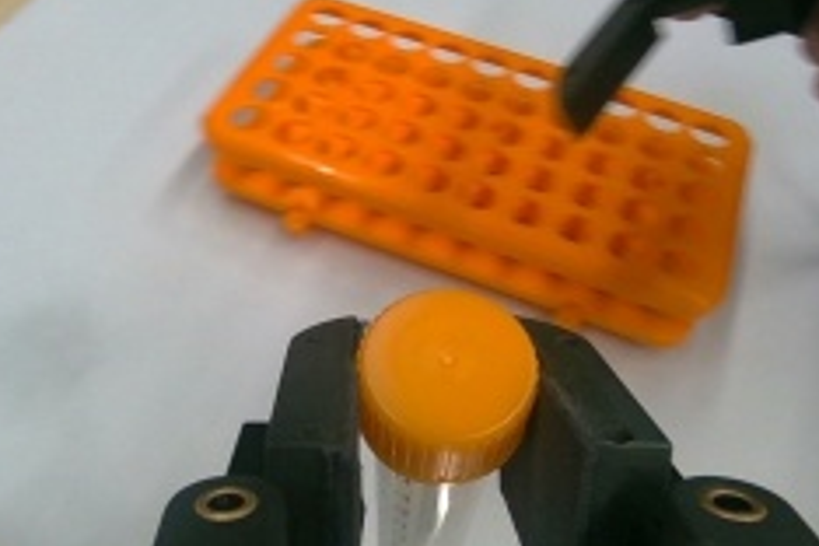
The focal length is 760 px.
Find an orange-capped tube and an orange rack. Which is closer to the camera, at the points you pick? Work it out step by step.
Orange-capped tube: at (442, 439), depth: about 8.8 cm
Orange rack: at (481, 159), depth: about 35.1 cm
Compare the depths: 8.8 < 35.1
Closer to the camera: orange-capped tube
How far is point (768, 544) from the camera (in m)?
0.07
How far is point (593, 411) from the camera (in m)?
0.08
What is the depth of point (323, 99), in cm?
36.7
